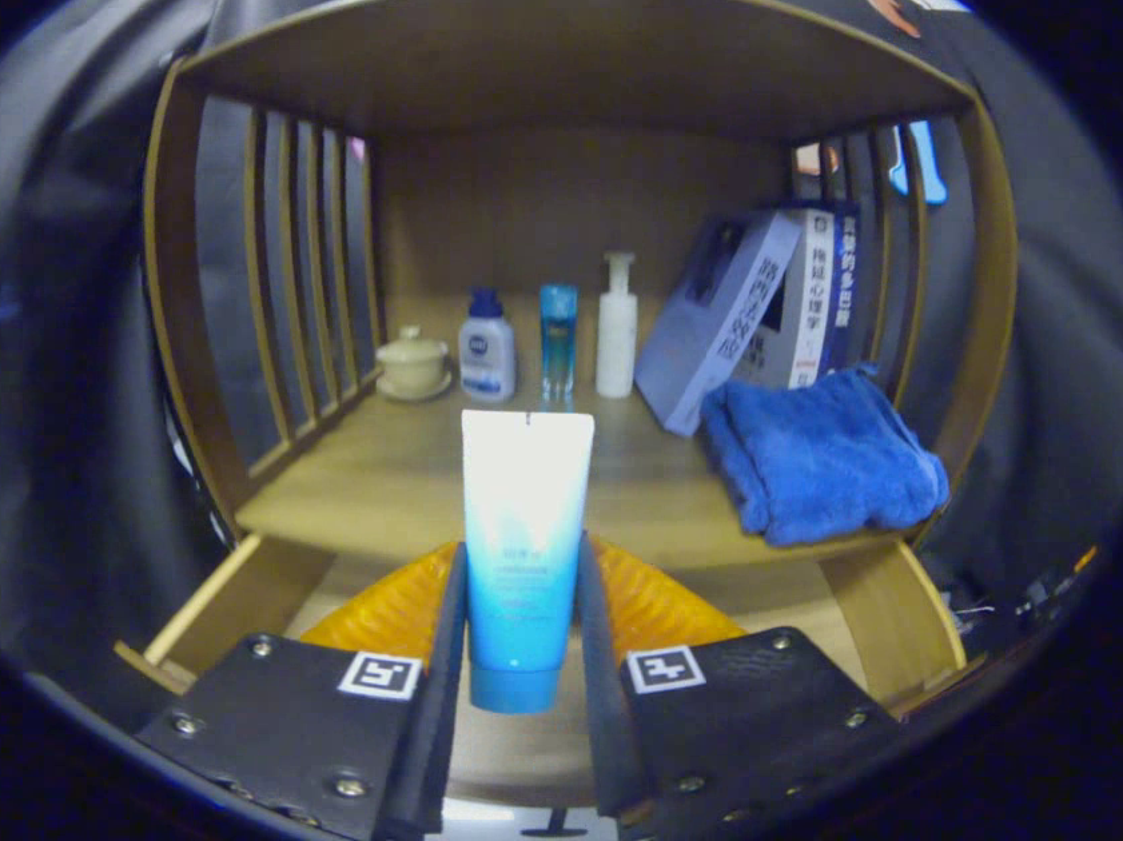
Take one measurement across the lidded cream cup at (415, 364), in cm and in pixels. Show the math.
Actual size ≈ 8.3 cm
Opposite edges: (377, 364), (450, 364)
Size in pixels = 450 − 377 = 73 px
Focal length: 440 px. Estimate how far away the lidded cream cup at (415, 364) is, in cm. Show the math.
Depth = focal length × actual size / size in pixels = 440 × 8.3 / 73 = 50.0 cm
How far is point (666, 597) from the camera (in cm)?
9.4
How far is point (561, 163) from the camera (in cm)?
45.7
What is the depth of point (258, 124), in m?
0.244
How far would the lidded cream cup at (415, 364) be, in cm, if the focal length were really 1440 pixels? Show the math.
Depth = focal length × actual size / size in pixels = 1440 × 8.3 / 73 = 163.7 cm
